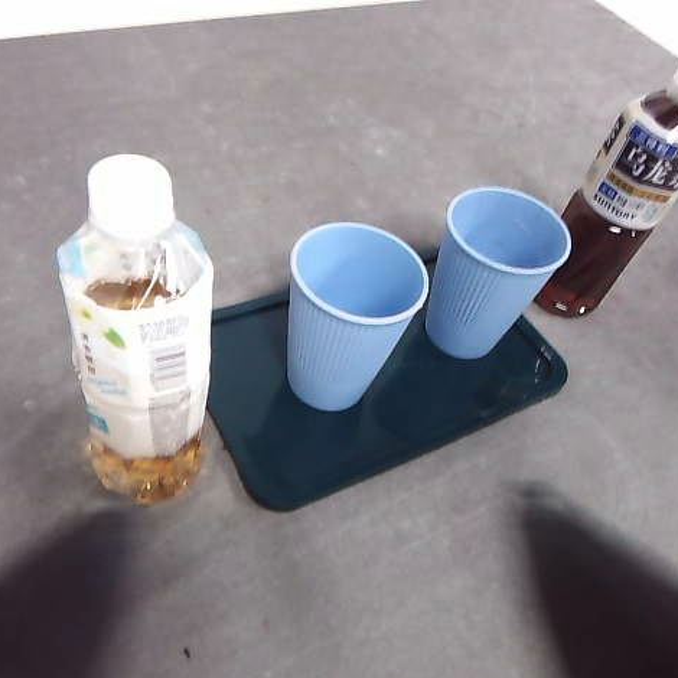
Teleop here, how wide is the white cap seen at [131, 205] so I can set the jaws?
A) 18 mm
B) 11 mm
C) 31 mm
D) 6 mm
C
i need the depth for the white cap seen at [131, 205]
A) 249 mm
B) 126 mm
A
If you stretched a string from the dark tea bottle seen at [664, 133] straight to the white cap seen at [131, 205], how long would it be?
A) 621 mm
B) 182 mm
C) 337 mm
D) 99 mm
C
